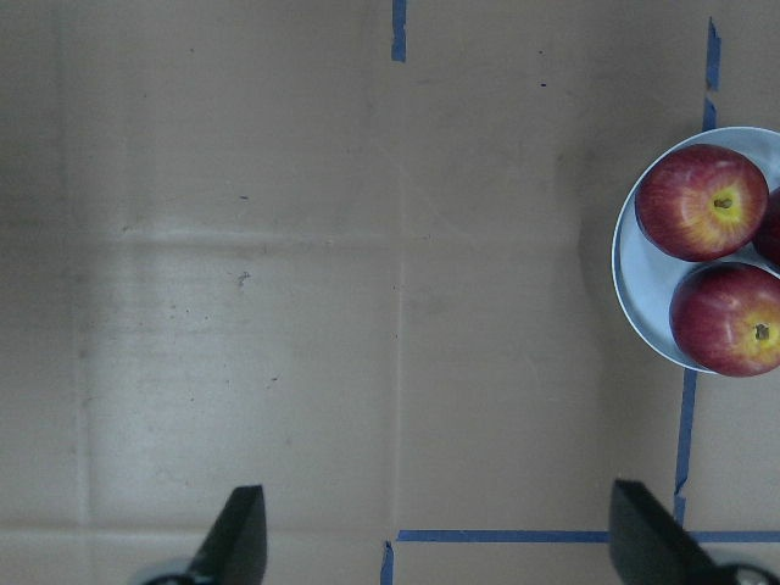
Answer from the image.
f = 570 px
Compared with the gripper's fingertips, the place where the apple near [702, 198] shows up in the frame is higher.
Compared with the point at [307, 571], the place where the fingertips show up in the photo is higher.
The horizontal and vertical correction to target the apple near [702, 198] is 7 inches right and 4 inches up.
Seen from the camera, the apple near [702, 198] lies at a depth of 14 inches.
